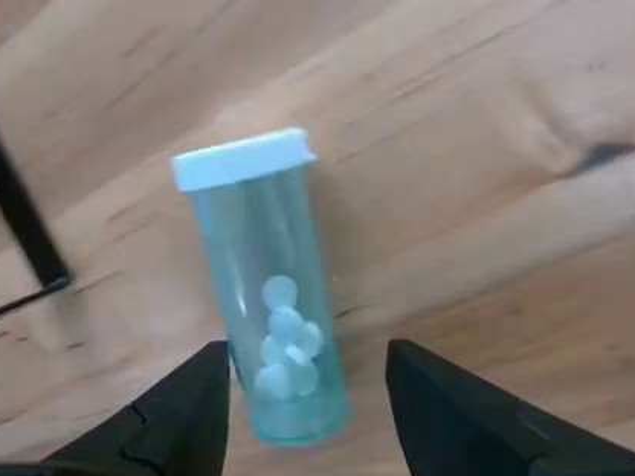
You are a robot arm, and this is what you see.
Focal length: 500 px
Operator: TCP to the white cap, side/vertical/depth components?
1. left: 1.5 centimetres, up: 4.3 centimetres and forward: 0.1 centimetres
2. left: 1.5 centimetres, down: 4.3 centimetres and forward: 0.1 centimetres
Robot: 1
